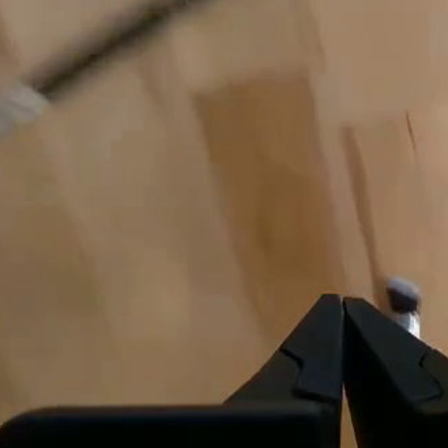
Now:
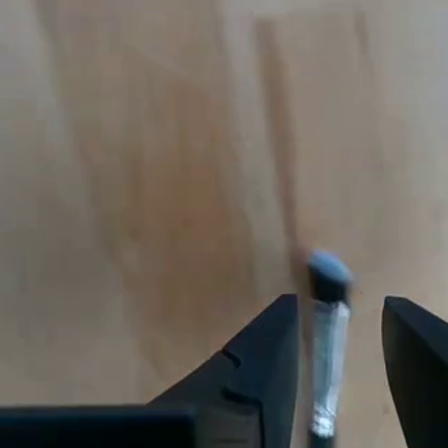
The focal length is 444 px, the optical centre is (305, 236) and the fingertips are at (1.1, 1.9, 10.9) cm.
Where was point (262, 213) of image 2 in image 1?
[353, 253]
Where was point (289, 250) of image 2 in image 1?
[373, 277]
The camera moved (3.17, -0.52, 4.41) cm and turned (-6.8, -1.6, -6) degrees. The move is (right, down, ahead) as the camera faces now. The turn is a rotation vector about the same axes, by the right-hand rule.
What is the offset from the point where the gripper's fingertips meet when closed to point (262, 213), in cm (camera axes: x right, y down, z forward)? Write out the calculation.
Same point in image 1: (353, 253)
Lens distortion: small
With the camera's turn undone = (353, 253) rotated by (6.8, 1.6, 6) degrees = (366, 206)
Shift in x = 366 - 262 = 104 px
Pixels from centre = 366 - 305 = 61 px
Depth = (focal length × move right - pixels from centre × move ahead) / shift = (444 × 3.17 - 61 × 4.41) / 104 = (1407.48 - 269.01) / 104 = 1138.47 / 104 = 10.9 cm
Right of the camera = (x - centre x) × depth / focal length = (262 - 305) × 10.9 / 444 = -1.1 cm
Down from the camera = (y - centre y) × depth / focal length = (213 - 236) × 10.9 / 444 = -0.6 cm
From the fingertips = (right, down, depth) - fingertips = (-1.1, -0.6, 10.9) - (1.1, 1.9, 10.9) = (-2.2, -2.5, 0.0) cm
Would the fingertips close on that exact spot? no
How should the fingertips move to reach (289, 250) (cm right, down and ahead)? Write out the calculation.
Same point in image 1: (373, 277)
Lens distortion: small
With the camera's turn undone = (373, 277) rotated by (6.8, 1.6, 6) degrees = (383, 232)
Shift in x = 383 - 289 = 94 px
Pixels from centre = 383 - 305 = 78 px
Depth = (focal length × move right - pixels from centre × move ahead) / shift = (444 × 3.17 - 78 × 4.41) / 94 = (1407.48 - 343.98) / 94 = 1063.5 / 94 = 11.3 cm
Right of the camera = (x - centre x) × depth / focal length = (289 - 305) × 11.3 / 444 = -0.4 cm
Down from the camera = (y - centre y) × depth / focal length = (250 - 236) × 11.3 / 444 = 0.4 cm
From the fingertips = (right, down, depth) - fingertips = (-0.4, 0.4, 11.3) - (1.1, 1.9, 10.9) = (-1.5, -1.5, 0.4) cm
Would the fingertips close on that exact spot? maybe
